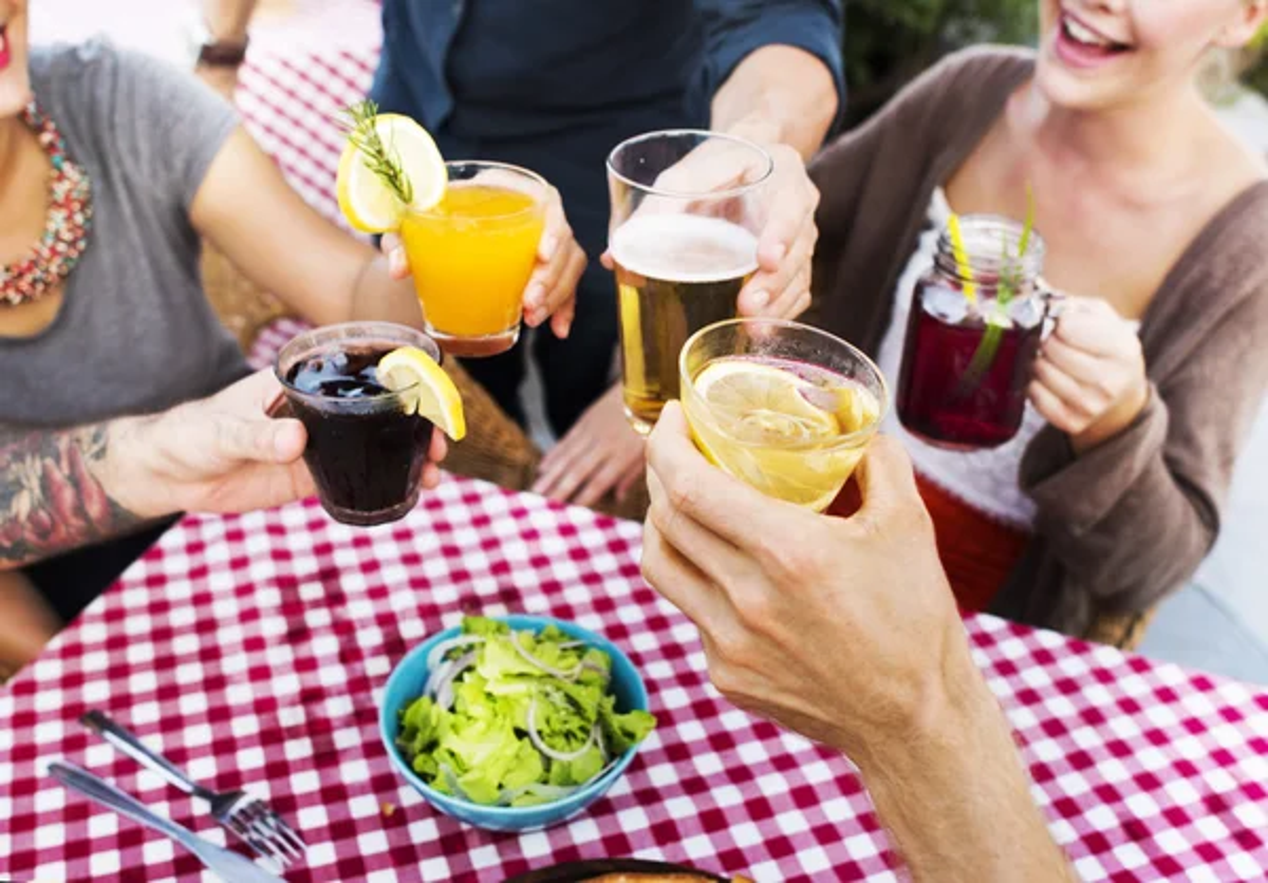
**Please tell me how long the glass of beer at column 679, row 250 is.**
Approximately 165 millimeters.

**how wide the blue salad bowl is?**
Approximately 137 millimeters.

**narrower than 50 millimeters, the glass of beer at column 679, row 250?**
No.

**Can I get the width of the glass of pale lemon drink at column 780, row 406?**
Approximately 93 millimeters.

